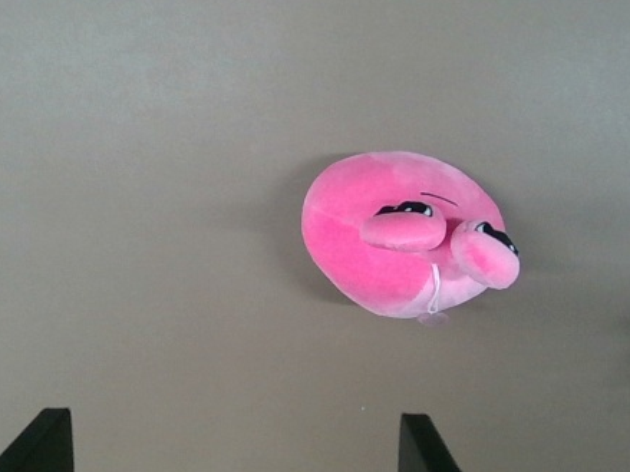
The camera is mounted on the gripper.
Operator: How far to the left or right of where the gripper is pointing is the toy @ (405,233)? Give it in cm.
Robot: Right: 10.7 cm
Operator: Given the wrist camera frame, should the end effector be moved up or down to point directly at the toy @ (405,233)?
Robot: Up
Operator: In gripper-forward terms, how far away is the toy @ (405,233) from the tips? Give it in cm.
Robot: 24.2 cm
